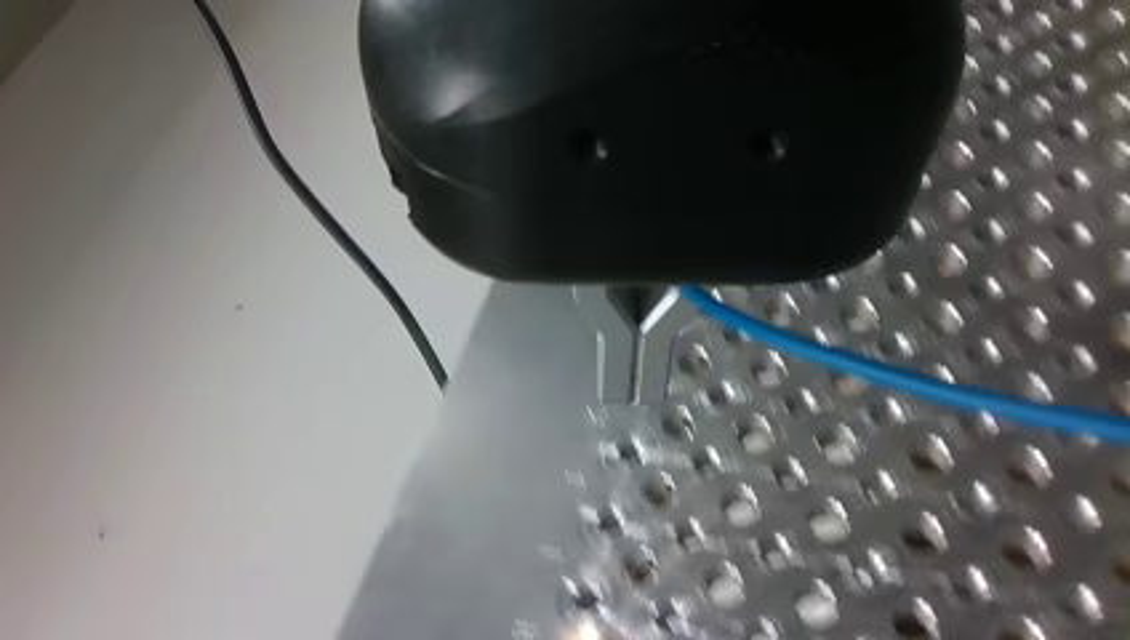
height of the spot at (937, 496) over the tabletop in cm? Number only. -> 0.0
